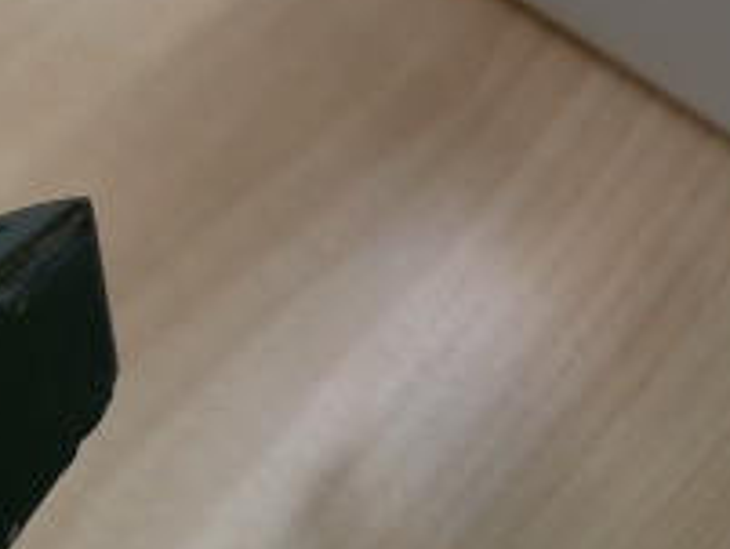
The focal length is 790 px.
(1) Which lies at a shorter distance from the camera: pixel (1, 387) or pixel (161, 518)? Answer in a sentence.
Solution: It's pixel (1, 387).
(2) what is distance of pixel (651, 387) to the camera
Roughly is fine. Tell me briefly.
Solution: About 14 cm from the camera.
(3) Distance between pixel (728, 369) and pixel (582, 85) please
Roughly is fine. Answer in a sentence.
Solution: They're about 7 cm apart.
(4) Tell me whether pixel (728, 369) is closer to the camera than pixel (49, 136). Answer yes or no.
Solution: yes
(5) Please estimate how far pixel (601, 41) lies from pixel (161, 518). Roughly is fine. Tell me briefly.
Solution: Close to 13 cm.
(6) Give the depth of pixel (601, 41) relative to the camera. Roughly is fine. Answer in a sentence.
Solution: It's 16 cm away.
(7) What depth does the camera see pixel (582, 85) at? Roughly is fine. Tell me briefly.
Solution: Around 17 cm.
